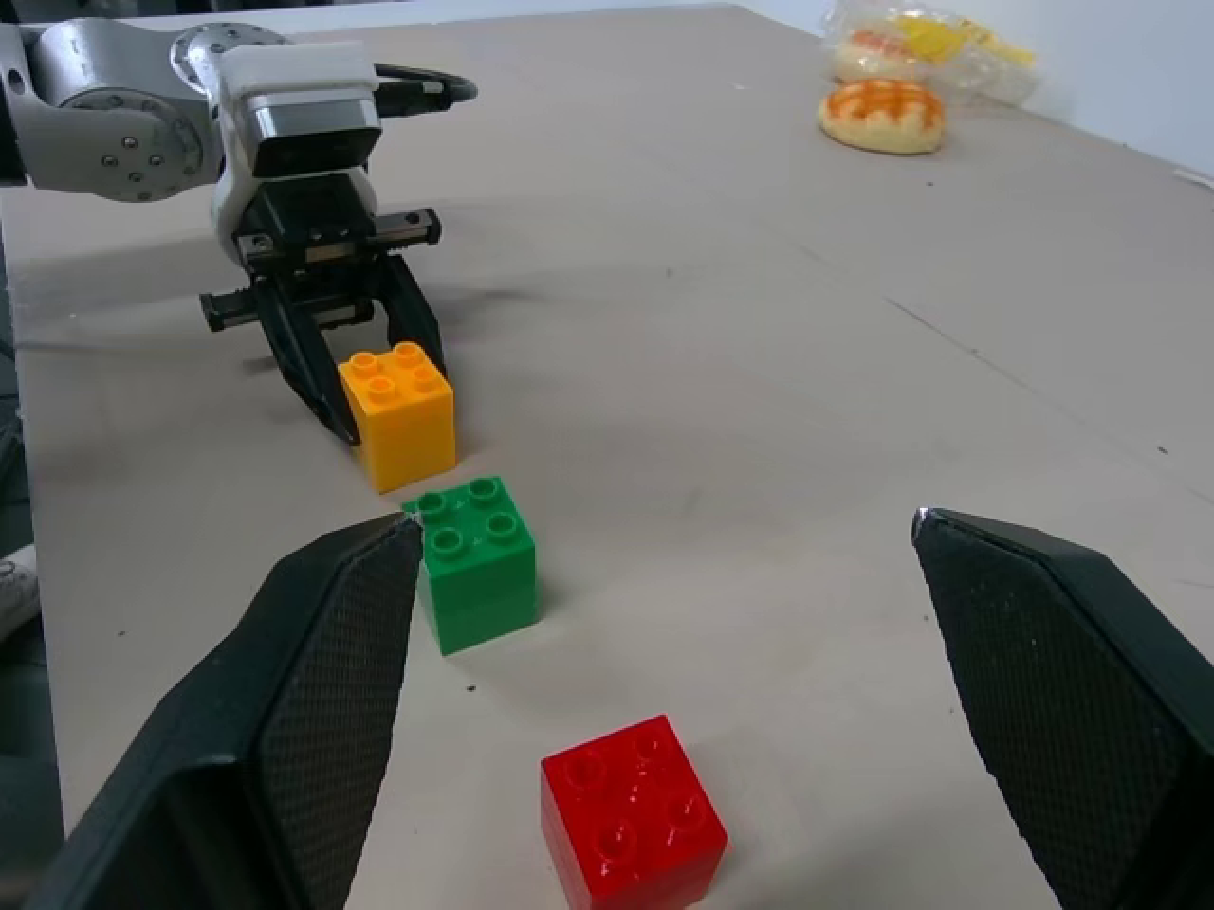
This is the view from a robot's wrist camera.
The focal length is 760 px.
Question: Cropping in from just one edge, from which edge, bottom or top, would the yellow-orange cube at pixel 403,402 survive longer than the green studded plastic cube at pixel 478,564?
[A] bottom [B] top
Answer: [A]

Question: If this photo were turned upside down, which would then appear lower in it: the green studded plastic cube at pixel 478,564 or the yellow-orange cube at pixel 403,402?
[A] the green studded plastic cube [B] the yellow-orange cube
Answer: [B]

